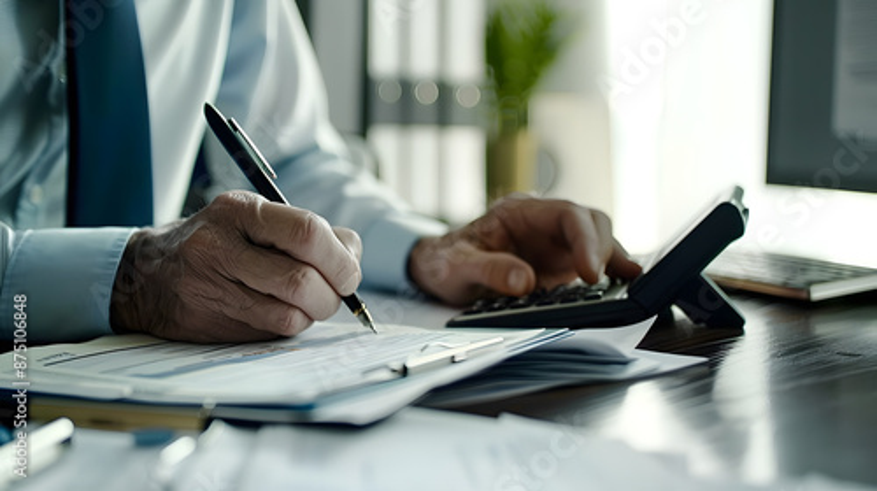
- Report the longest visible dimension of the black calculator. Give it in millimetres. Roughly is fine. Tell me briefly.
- Maybe 159 millimeters.
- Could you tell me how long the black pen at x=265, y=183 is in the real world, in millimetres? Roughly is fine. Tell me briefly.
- Roughly 147 millimeters.
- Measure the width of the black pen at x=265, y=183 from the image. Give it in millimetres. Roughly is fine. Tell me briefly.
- Around 13 millimeters across.
